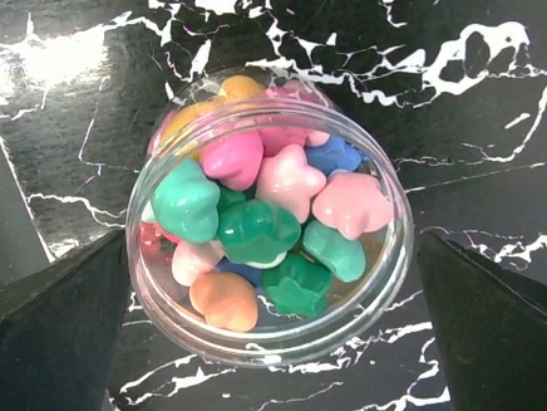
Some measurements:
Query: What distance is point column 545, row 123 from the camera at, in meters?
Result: Estimated at 0.202 meters.
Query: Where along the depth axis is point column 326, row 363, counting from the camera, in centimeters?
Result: That's 24.6 centimeters.
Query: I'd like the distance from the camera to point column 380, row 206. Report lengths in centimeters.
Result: Somewhere near 14.7 centimeters.
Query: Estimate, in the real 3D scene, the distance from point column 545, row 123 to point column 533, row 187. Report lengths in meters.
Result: 0.030 meters
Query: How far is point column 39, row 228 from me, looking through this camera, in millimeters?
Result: Point column 39, row 228 sits about 195 millimeters away.
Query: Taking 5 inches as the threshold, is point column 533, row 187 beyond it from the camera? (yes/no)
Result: yes
